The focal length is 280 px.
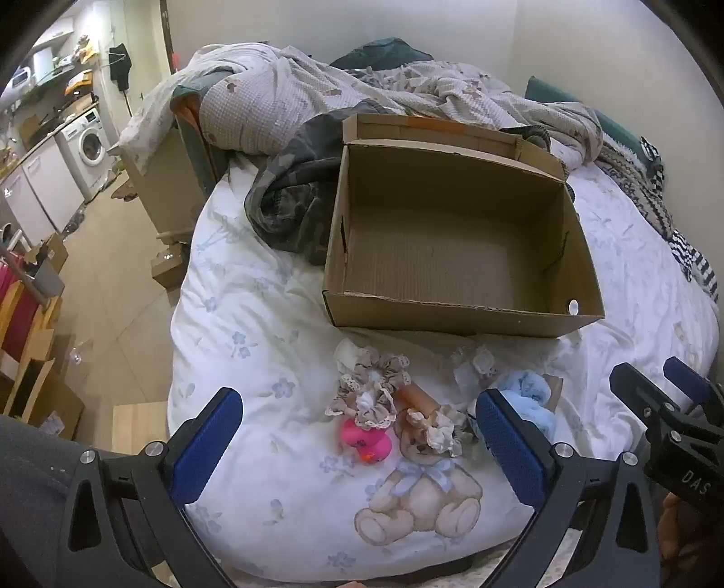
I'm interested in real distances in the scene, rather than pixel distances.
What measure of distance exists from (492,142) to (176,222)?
40.08 inches

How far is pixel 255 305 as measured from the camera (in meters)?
0.304

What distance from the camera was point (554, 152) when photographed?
0.539 m

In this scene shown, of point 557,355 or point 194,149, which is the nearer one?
point 557,355

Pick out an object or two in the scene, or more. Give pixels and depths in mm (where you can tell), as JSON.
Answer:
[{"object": "pink rubber duck", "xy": [366, 443], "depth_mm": 200}, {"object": "lace-trimmed beige scrunchies", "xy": [376, 389]}, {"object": "bed", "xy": [281, 317], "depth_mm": 296}, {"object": "empty cardboard box", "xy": [453, 253], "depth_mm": 338}]

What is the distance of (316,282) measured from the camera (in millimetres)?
330

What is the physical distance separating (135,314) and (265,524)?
1093 mm

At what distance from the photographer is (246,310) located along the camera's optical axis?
301 millimetres

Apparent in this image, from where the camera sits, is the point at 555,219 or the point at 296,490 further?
the point at 555,219

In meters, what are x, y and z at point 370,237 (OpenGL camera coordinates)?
(0.014, 0.089, -0.347)

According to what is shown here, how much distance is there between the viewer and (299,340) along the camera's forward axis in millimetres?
283

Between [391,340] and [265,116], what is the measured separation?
18.15 inches

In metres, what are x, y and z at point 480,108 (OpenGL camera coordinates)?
(0.262, 0.429, -0.445)

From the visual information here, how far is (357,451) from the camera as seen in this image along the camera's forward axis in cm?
22.0

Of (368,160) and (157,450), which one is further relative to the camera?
(368,160)

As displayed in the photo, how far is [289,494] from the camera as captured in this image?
7.67 inches

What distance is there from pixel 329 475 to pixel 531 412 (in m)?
0.178

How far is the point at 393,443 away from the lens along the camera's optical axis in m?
0.227
